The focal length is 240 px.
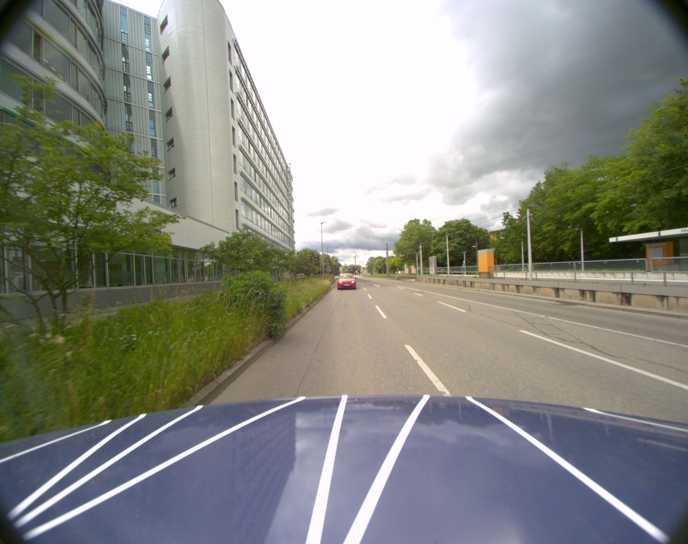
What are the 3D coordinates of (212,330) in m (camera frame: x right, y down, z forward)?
(-2.16, 0.90, 3.93)

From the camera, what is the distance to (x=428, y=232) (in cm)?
7002

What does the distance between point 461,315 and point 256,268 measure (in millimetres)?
9463

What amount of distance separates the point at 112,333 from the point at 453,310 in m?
10.3

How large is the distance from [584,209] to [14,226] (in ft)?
135

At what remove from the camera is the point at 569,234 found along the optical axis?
113 ft

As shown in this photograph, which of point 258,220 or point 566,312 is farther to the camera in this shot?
point 258,220

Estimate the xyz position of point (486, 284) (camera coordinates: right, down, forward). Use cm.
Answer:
(964, 64, 1647)

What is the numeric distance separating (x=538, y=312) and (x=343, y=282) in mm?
14491

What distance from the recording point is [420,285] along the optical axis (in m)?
24.9

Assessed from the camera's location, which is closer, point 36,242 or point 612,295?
point 36,242

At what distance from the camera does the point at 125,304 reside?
1275 cm

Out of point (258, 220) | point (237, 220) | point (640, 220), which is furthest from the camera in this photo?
point (258, 220)

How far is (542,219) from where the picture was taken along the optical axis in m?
35.4

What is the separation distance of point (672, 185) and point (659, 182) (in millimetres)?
627

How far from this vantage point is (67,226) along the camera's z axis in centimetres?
375

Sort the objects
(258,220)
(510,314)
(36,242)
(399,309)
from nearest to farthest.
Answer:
(36,242), (510,314), (399,309), (258,220)

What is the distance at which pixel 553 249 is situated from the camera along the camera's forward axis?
34521 mm

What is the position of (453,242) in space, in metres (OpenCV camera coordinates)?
(27.43, -8.04, 61.13)

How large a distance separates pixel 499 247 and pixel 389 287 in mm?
37545

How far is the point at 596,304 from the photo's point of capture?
30.9 feet

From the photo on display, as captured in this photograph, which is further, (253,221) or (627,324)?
(253,221)

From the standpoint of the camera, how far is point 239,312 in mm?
4864
